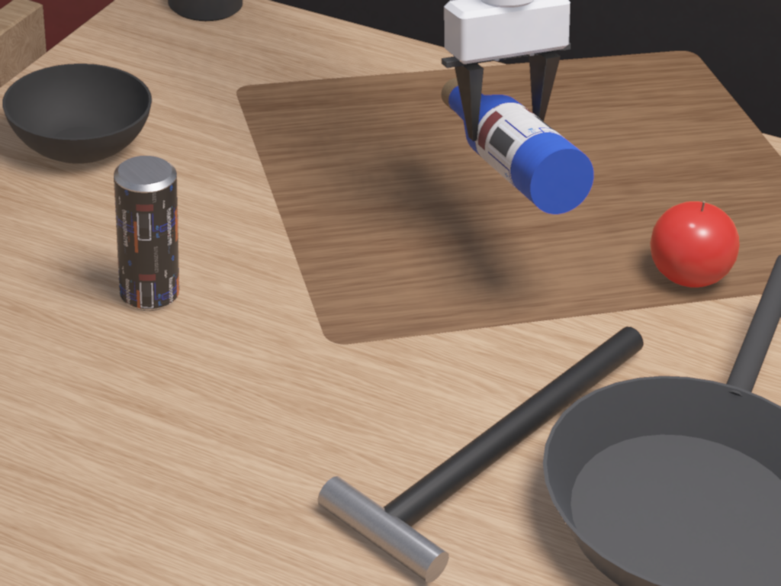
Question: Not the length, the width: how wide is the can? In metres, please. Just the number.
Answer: 0.05

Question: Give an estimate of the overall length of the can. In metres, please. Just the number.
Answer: 0.14

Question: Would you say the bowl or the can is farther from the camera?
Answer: bowl

